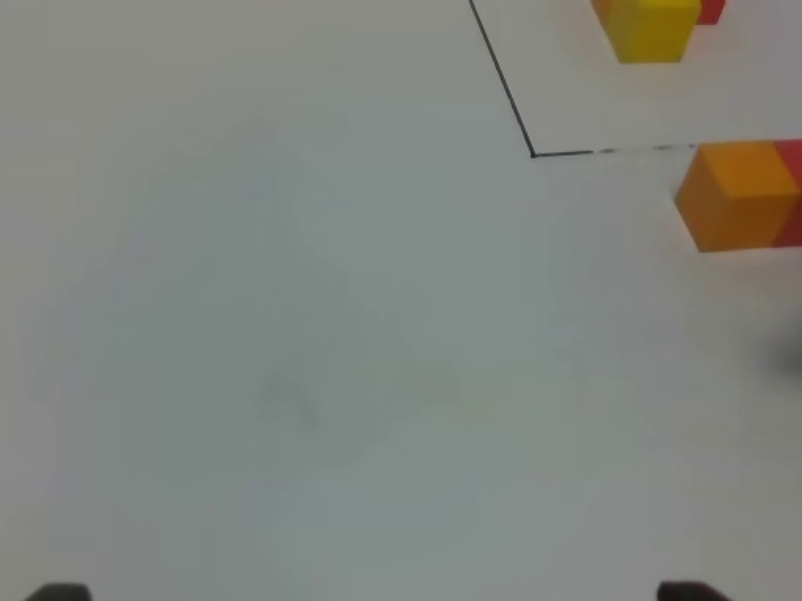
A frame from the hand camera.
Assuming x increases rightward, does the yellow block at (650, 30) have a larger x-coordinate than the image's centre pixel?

yes

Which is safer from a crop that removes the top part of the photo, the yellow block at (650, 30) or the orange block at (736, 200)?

the orange block

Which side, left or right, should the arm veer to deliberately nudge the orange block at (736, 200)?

right

